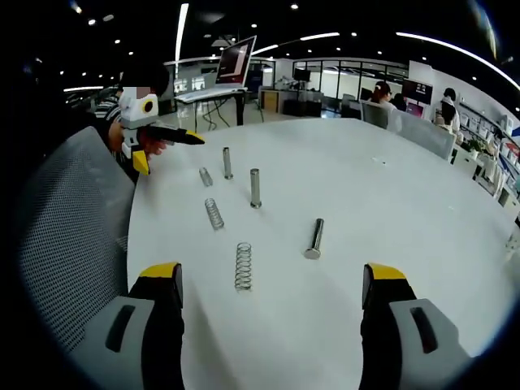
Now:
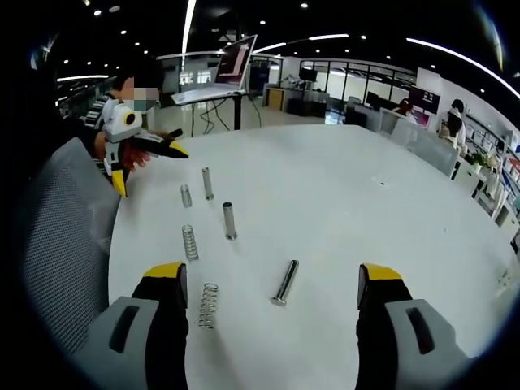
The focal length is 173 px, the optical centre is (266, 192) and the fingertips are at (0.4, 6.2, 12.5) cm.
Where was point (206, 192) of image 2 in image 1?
[225, 173]
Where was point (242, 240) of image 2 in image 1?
[266, 208]
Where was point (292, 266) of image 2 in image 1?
[318, 223]
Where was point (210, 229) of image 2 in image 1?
[233, 201]
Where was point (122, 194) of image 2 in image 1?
[143, 173]
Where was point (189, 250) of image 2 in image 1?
[214, 220]
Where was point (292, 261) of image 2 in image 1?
[318, 219]
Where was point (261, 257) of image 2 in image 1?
[286, 219]
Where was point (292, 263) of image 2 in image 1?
[318, 221]
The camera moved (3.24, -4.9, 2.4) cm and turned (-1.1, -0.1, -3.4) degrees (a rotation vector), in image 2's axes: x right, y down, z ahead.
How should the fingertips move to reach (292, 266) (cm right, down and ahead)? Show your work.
Match in image 1: (318, 223)
Lens distortion: too large to triangulate
Estimated depth: about 19.2 cm
Right of the camera: about 3.1 cm
Down from the camera: about 8.9 cm
From the fingertips = (right, down, depth) - fingertips = (3.1, 8.9, 19.2) - (0.4, 6.2, 12.5) = (2.7, 2.7, 6.7) cm
Is that point where the fingertips would close? no
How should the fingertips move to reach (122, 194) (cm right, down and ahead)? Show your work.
Match in image 1: (143, 173)
Lens distortion: too large to triangulate
Estimated depth: about 19.3 cm
Right of the camera: about -21.9 cm
Down from the camera: about 0.3 cm
From the fingertips = (right, down, depth) - fingertips = (-21.9, 0.3, 19.3) - (0.4, 6.2, 12.5) = (-22.3, -5.9, 6.8) cm
Is that point where the fingertips would close? no
